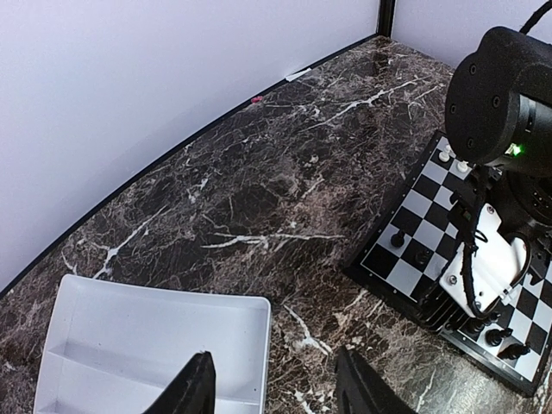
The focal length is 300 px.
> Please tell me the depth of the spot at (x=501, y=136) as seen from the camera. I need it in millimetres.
99 mm
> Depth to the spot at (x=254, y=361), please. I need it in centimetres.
27.2 cm
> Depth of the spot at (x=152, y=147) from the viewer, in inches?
17.6 in
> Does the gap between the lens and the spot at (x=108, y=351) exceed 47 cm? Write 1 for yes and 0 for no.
0
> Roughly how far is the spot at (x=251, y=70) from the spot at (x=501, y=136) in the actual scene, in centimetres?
46.7 cm
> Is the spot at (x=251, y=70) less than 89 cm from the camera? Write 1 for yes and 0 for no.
1
